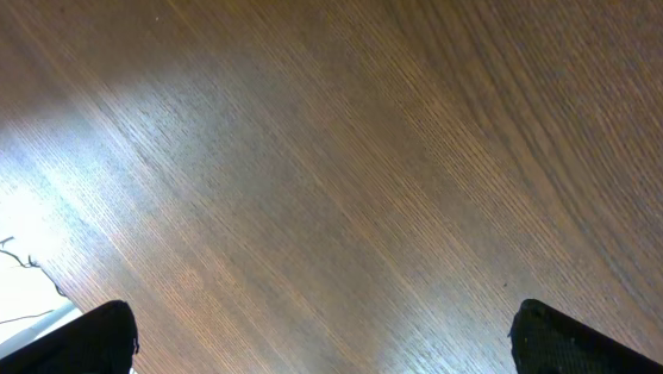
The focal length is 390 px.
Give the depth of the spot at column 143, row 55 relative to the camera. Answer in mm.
~263 millimetres
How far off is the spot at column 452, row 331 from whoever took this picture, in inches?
~10.4 inches
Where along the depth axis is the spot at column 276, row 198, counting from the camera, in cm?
~26.9 centimetres
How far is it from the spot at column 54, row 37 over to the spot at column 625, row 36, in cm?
~36.2 centimetres
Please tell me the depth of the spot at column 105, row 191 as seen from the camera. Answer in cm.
~30.9 centimetres
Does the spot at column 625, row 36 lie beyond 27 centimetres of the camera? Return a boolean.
false
